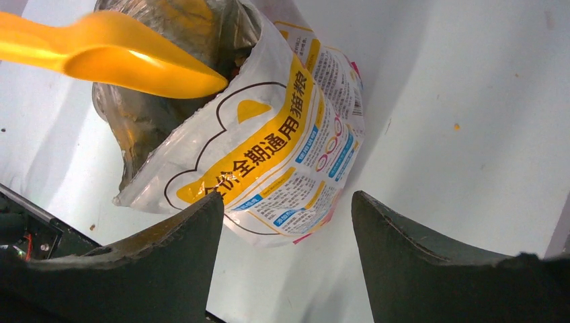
How far is the scoop at pixel [114, 57] away from the bag at pixel [269, 155]?
~12.6cm

Distance of the spot at [178, 44] relative to the spot at [381, 258]?
~25.4cm

Looking at this photo, what's the depth of the spot at [25, 67]?
~64.8cm

What's the difference between how far the scoop at pixel [114, 57] is and how far the spot at [381, 258] is from the camera?
~9.4cm

Relative to the camera, is the bag at pixel [269, 155] nearer than the spot at [511, 180]? Write 1 for yes and 0 for no.
1

Say the depth of the spot at [178, 44].
~26.5cm

Is the spot at [41, 167] nearer to the point the photo was taken from than the spot at [474, 237]? Write 1 for yes and 0 for no.
0

